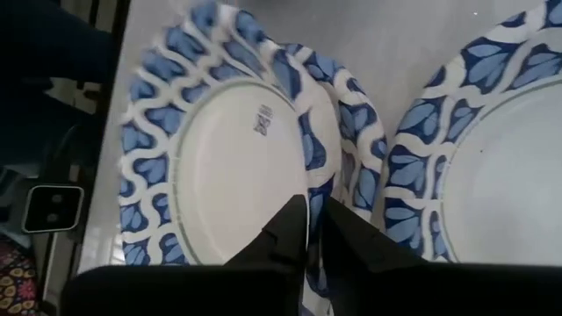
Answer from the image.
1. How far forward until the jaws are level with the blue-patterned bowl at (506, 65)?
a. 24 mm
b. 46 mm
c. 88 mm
b. 46 mm
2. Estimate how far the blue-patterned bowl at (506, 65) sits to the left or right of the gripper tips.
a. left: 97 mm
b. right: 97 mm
b. right: 97 mm
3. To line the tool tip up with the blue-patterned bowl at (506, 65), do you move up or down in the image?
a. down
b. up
b. up
